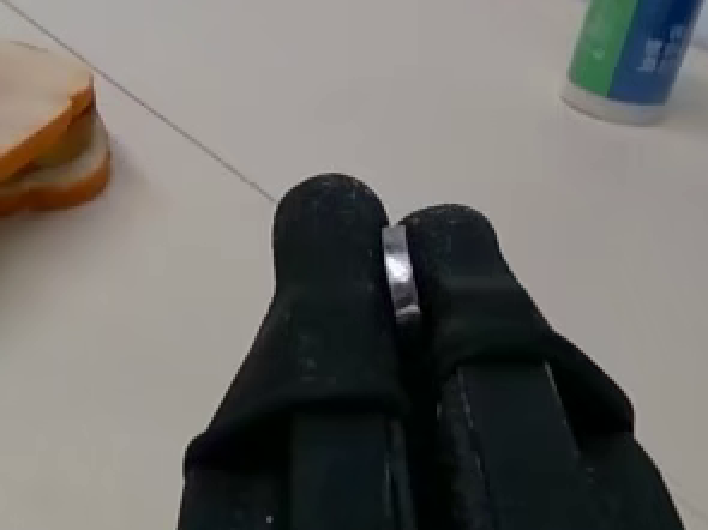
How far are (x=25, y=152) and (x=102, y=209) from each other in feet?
0.169

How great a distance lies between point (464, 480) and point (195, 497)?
0.018m

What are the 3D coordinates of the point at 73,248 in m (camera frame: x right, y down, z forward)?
(-0.109, -0.006, 0.364)

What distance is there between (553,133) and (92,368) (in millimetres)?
297

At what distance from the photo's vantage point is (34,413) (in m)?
0.289

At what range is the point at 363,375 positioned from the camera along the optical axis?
6.7 cm

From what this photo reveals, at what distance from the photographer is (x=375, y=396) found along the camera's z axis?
65 millimetres

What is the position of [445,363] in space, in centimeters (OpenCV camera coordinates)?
(0.7, 0.7, 7.2)

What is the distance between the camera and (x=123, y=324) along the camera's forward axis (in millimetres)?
332

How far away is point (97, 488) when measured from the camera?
27.0 cm

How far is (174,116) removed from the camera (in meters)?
0.463

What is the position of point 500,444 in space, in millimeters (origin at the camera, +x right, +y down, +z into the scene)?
(9, 12, 64)

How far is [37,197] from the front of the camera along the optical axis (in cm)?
37.5

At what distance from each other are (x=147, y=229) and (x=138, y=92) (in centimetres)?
12.6

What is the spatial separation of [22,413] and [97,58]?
0.272m

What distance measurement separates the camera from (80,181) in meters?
0.383

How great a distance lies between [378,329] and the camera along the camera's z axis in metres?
0.074
